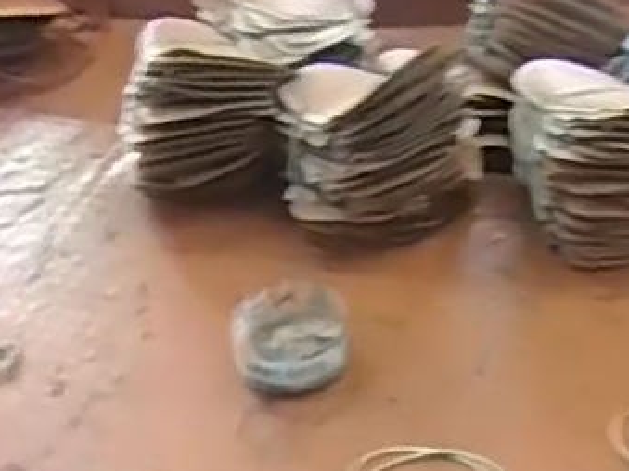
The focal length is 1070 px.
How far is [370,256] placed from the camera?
2.248ft

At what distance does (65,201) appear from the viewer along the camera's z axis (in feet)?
2.536

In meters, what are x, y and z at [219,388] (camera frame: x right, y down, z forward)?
(-0.052, 0.084, 0.594)

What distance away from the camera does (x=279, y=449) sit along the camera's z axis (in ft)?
1.820

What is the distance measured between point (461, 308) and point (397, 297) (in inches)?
1.56

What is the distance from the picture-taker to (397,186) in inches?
26.46

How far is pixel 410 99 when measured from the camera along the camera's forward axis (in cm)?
66.3

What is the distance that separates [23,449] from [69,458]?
0.088 feet

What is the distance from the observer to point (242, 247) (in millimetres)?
700

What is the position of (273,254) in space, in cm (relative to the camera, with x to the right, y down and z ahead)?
(-2.6, 1.3, 69.3)

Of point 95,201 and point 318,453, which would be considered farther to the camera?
point 95,201

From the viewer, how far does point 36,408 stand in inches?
23.65

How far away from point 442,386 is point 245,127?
0.759 ft

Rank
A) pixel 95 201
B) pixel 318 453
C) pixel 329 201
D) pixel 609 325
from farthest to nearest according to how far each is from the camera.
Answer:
pixel 95 201 > pixel 329 201 > pixel 609 325 > pixel 318 453

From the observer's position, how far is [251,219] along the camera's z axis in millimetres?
719

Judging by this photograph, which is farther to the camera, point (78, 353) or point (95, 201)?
point (95, 201)

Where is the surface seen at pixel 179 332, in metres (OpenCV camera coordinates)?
(-0.079, 0.057, 0.637)

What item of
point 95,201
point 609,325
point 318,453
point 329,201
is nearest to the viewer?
point 318,453

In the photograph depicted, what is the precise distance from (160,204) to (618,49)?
35.8 centimetres

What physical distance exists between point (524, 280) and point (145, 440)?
0.243 meters

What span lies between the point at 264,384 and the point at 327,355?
0.038 m

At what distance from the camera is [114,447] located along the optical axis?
1.865ft
